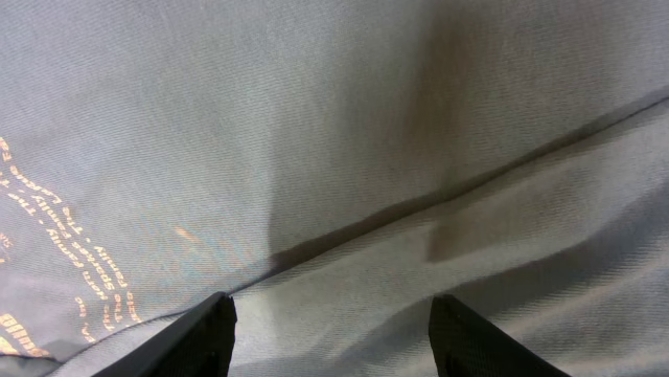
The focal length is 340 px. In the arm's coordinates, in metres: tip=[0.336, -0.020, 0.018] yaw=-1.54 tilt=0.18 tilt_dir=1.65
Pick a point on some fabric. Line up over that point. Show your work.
Fabric: at (398, 150)
Where the gripper would land: (345, 253)
Offset right in the picture ≈ 0.014 m
Offset up in the picture ≈ 0.040 m
Picture right, in the arm's axes = (cos(yaw), sin(yaw)) = (cos(-1.54), sin(-1.54)) = (0.031, -1.000)
Picture up, in the arm's axes = (-sin(yaw), cos(yaw)) = (1.000, 0.031)
Move = offset right * picture right + offset up * picture up = 0.014 * (0.031, -1.000) + 0.040 * (1.000, 0.031) = (0.040, -0.013) m
Target = tip + move = (0.336, -0.020) + (0.040, -0.013) = (0.376, -0.033) m
Length of the move = sqrt(0.040^2 + (-0.013)^2) = 0.042 m
Lined up to begin with (within 0.02 m)? 0.042 >= 0.02, so no
